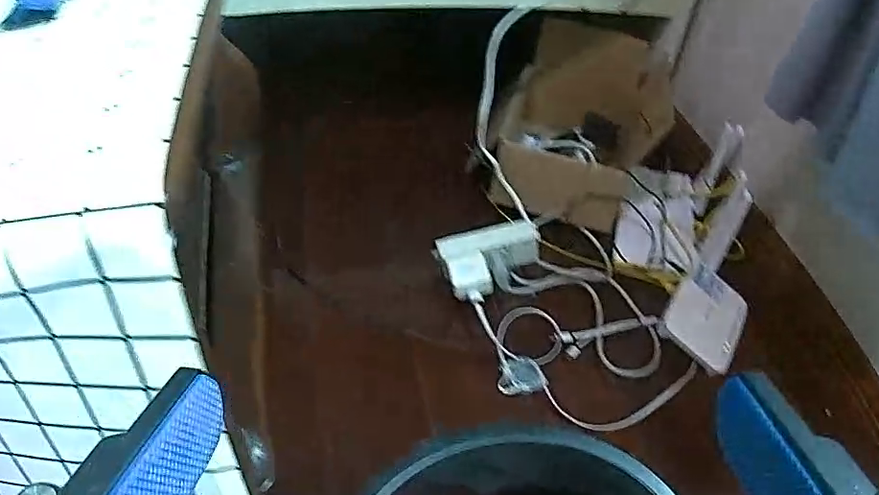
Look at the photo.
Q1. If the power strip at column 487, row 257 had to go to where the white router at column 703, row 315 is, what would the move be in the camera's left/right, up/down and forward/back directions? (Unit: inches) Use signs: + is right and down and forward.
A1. [11.4, 3.1, -1.2]

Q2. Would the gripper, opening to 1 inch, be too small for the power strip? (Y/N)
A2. Y

